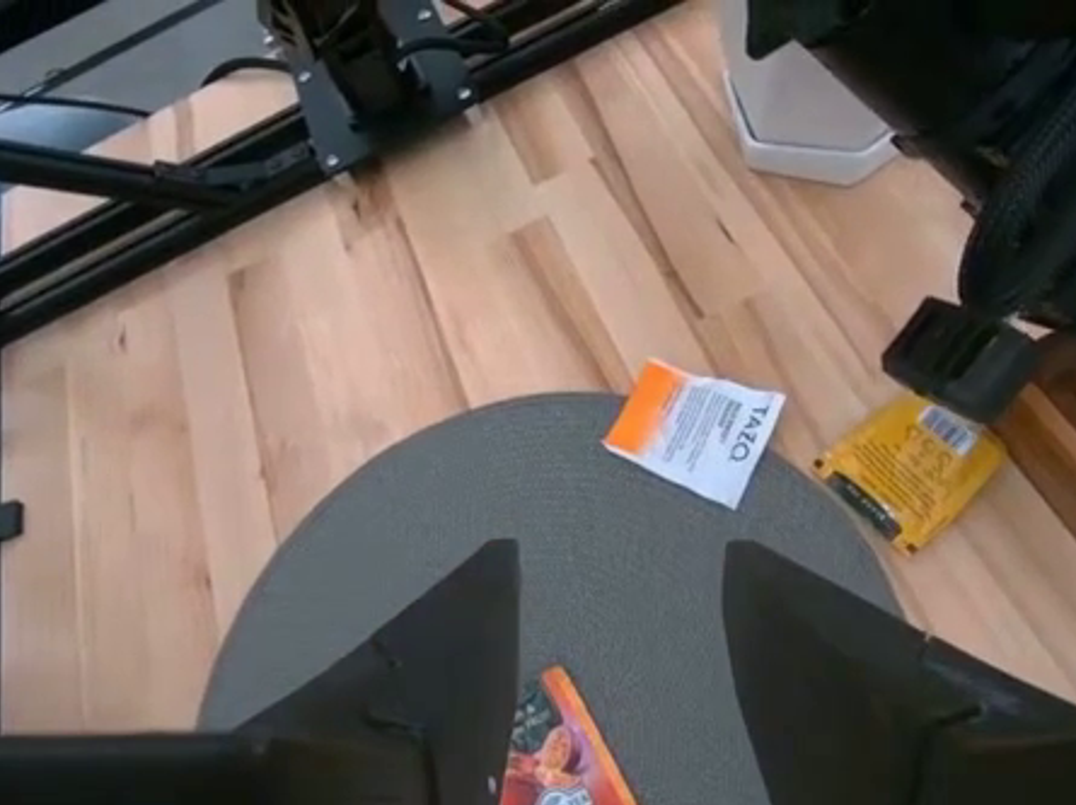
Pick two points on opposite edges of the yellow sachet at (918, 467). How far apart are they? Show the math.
Actual span ≈ 6.0 cm
Edge pixels: (870, 419), (960, 509)
Span in the image = √((960 − 870)² + (509 − 419)²) = 127 px
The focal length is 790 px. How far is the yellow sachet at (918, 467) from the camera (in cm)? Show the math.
Distance from the camera = focal length × actual span ÷ span in the image = 790 × 6.0 ÷ 127 = 37.3 cm
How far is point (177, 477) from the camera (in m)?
0.506
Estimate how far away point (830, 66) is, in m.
0.247
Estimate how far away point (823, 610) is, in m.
0.082
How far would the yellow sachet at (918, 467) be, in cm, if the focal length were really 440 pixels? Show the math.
Distance from the camera = focal length × actual span ÷ span in the image = 440 × 6.0 ÷ 127 = 20.8 cm
